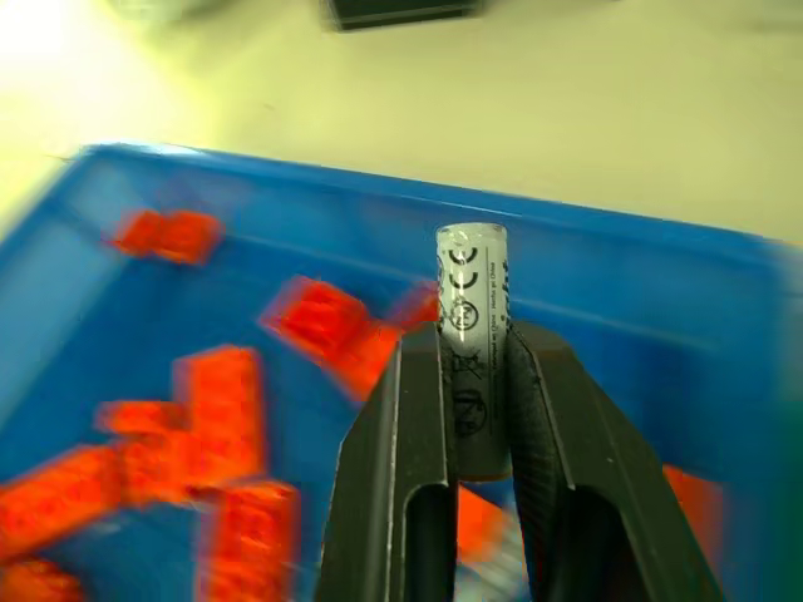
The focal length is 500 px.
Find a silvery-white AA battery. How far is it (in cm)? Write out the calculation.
Location: (472, 250)
Opposite edges: (471, 223), (479, 480)
Apparent span = √((479 - 471)² + (480 - 223)²) = 257 px
True span ≈ 4.5 cm
Depth = focal length · true span / apparent span = 500 · 4.5 / 257 = 8.8 cm
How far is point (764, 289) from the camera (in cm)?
13.9
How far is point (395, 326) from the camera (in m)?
0.21
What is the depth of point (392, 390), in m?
0.07
